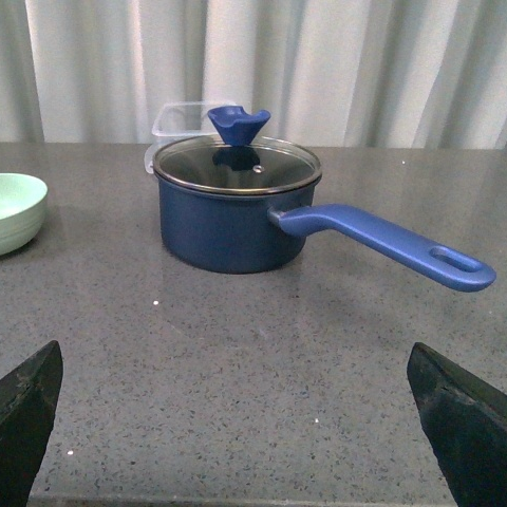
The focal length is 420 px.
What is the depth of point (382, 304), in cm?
37.4
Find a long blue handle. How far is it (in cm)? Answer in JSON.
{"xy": [382, 243], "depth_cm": 27.8}
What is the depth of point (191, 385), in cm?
29.5
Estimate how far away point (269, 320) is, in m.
0.356
